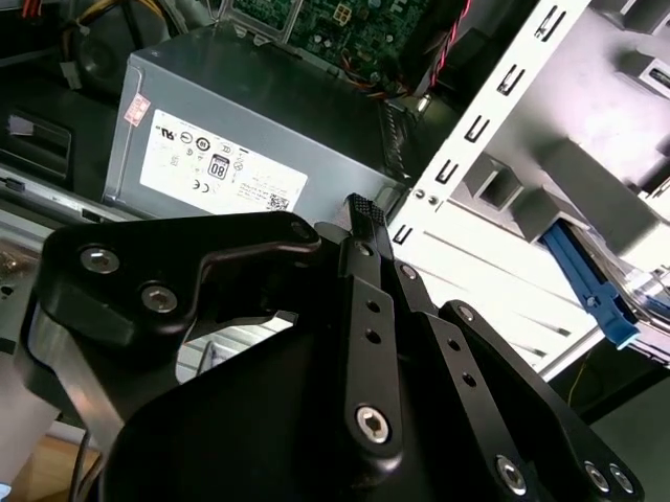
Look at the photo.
Who's farther from the camera here, the spot at (254, 48) or the spot at (364, 350)?
Options: the spot at (254, 48) | the spot at (364, 350)
the spot at (254, 48)
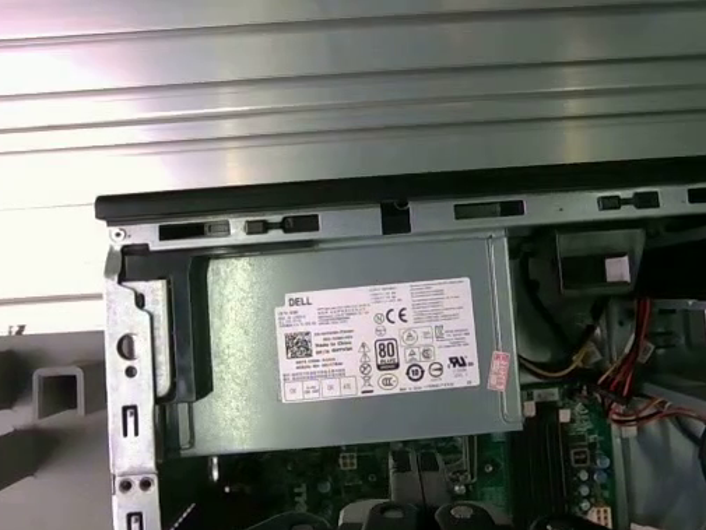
Who's farther from the camera here, the spot at (695, 322) or the spot at (477, 235)?
Options: the spot at (477, 235) | the spot at (695, 322)
the spot at (695, 322)
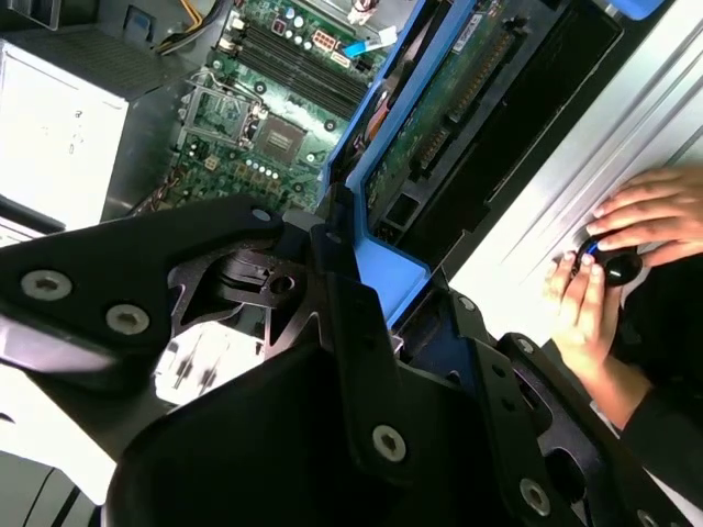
Who's farther from the camera here, the spot at (629, 92) or the spot at (21, 508)?
Options: the spot at (21, 508) | the spot at (629, 92)
the spot at (21, 508)
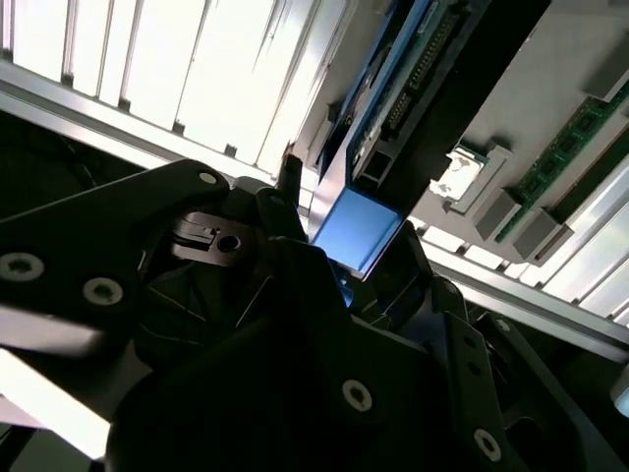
Who's farther from the camera here, the spot at (144, 196) or the spot at (77, 154)?
Options: the spot at (144, 196) | the spot at (77, 154)
the spot at (77, 154)
